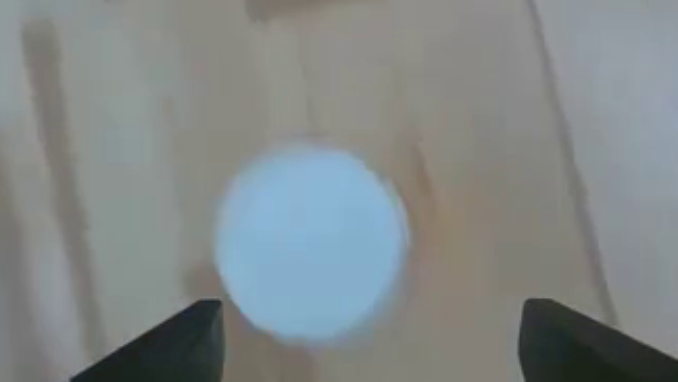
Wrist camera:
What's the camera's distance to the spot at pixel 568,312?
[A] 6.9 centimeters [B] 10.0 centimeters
[B]
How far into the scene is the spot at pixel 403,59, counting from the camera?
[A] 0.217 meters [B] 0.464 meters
[A]
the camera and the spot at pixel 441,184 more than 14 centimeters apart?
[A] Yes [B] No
[A]
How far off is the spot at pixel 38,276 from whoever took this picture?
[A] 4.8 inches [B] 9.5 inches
[B]
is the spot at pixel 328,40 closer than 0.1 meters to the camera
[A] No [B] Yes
[A]
